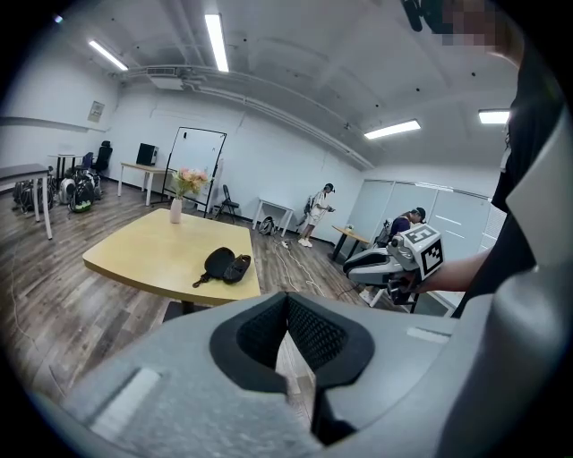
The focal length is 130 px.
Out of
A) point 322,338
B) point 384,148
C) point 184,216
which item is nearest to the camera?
point 322,338

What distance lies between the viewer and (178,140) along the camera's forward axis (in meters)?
2.081

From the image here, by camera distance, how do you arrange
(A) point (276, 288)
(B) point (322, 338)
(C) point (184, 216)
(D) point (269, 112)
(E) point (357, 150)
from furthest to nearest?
1. (E) point (357, 150)
2. (D) point (269, 112)
3. (A) point (276, 288)
4. (C) point (184, 216)
5. (B) point (322, 338)

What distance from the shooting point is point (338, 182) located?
12.674ft

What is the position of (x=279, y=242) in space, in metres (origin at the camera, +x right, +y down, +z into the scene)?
(-0.131, 0.352, 2.989)

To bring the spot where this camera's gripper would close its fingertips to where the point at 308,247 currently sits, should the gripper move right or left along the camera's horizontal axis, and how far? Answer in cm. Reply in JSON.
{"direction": "right", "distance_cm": 57.2}

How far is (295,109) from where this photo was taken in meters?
2.785

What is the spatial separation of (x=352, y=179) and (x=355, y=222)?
1.396 meters

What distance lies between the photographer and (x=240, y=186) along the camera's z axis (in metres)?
3.327

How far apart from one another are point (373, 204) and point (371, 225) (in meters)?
0.618

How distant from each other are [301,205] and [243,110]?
3.064 meters

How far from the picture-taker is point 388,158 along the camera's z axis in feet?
9.981

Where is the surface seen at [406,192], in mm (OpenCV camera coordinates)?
(2750, -783, 2405)

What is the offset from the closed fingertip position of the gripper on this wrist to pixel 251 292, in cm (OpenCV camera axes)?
(-11.9, 16.0, 29.3)

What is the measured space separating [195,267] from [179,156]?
3.007 meters

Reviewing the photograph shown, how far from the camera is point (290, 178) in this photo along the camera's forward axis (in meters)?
3.552

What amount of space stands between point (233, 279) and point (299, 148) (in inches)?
150.68

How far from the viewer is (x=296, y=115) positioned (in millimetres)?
2847

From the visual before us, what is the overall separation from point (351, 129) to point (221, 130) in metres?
3.160

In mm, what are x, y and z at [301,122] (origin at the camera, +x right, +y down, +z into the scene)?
(368, -2482, 2697)

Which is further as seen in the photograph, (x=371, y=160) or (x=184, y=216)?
(x=371, y=160)

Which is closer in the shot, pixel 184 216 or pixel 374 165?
pixel 184 216

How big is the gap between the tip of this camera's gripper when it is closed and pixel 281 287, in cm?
165.9

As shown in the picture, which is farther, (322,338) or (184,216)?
(184,216)

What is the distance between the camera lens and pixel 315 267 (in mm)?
2469

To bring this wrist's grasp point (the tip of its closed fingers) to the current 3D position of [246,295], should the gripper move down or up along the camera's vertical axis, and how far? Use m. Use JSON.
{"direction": "down", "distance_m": 0.161}

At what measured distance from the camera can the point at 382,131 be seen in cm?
195.6
